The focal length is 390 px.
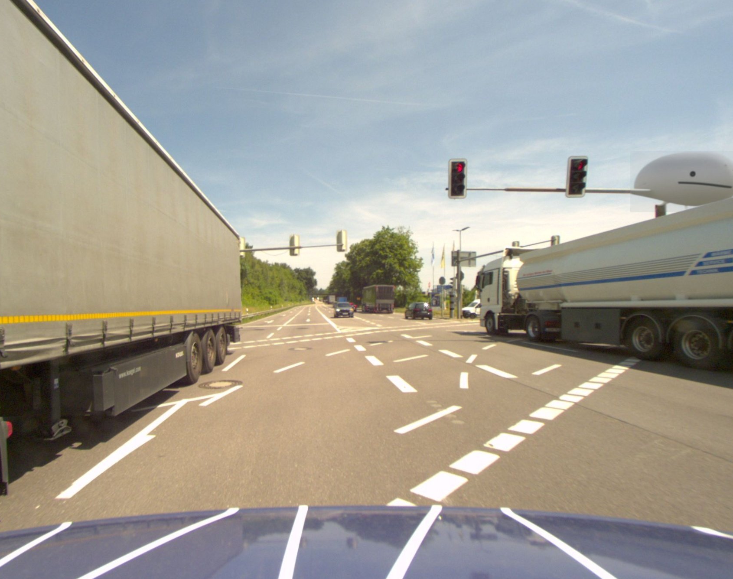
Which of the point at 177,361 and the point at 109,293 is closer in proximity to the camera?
the point at 109,293

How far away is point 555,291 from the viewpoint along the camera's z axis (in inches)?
576

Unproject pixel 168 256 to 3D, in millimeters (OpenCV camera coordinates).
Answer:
(-3212, -528, 5912)

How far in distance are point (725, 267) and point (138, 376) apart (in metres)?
10.6

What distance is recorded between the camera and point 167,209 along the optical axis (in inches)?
236

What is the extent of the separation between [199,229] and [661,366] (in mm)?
10591

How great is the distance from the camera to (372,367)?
1068 centimetres

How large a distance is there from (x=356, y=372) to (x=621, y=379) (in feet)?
18.8

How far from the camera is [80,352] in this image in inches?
133

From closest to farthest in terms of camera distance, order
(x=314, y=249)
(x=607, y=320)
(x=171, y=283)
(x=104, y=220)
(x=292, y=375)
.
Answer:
(x=104, y=220) < (x=171, y=283) < (x=292, y=375) < (x=607, y=320) < (x=314, y=249)

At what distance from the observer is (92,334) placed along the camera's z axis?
3633mm

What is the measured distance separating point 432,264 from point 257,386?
62.0m

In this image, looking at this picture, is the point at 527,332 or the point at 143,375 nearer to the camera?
the point at 143,375

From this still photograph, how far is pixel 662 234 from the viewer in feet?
34.9

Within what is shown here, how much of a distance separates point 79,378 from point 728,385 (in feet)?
35.9

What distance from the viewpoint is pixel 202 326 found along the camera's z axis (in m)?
7.76

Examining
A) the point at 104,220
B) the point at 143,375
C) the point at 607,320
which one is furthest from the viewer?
the point at 607,320

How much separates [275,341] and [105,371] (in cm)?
1253

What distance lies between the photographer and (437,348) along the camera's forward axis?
50.1 feet

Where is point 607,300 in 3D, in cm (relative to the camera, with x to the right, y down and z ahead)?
(632, 32, 1198)

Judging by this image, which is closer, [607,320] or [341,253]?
[607,320]

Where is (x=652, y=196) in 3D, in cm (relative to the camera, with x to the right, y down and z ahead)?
(928, -306, 1519)

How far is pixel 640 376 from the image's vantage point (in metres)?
9.96
